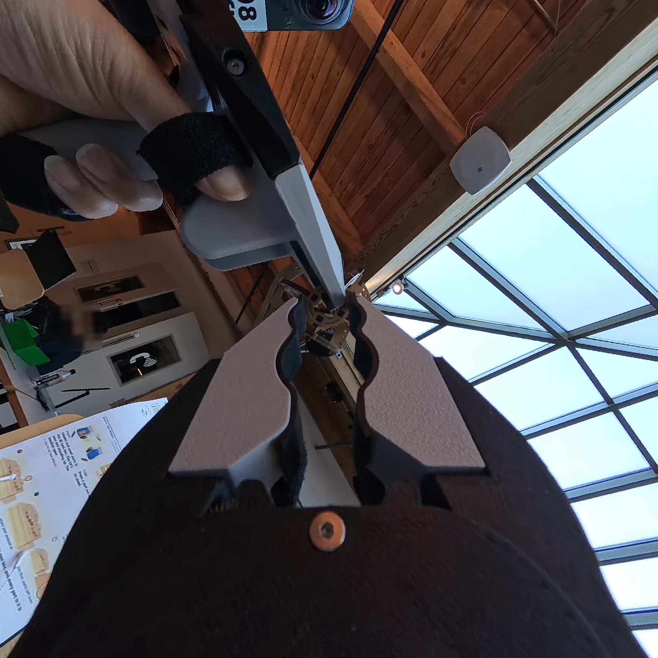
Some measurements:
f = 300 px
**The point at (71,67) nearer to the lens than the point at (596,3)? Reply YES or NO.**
YES

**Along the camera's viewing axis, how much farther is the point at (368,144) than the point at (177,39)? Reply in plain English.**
243.3 centimeters behind.

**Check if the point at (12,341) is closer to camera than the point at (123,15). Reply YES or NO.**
NO

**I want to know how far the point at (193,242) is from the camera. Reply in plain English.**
I'd estimate 12.7 centimeters.

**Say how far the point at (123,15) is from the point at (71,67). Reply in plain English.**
I'd say 5.9 centimeters.

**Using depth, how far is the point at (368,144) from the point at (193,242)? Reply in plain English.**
Looks like 290.5 centimeters.

